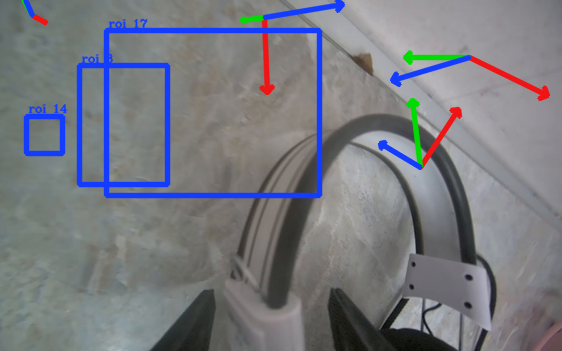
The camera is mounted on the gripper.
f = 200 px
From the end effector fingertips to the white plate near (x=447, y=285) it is 10.6 cm.
